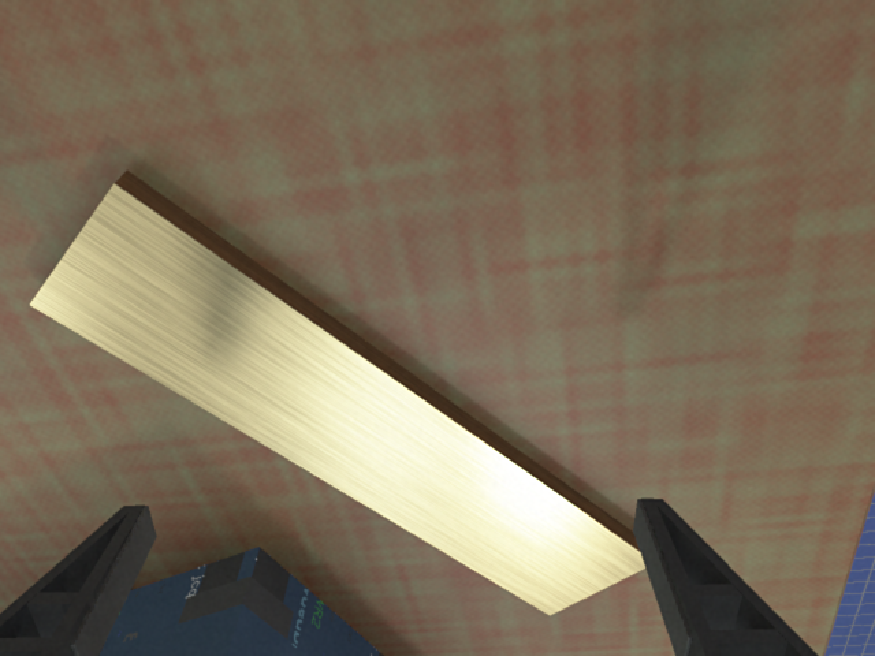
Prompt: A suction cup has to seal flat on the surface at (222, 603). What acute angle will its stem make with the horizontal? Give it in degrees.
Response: 0°

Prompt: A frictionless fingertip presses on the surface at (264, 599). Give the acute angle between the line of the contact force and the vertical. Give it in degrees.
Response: 90°

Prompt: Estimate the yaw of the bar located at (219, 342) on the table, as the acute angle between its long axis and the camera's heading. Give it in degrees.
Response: 50°

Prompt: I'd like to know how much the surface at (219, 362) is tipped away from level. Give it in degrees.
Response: 0°

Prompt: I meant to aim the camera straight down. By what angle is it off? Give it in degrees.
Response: 37°

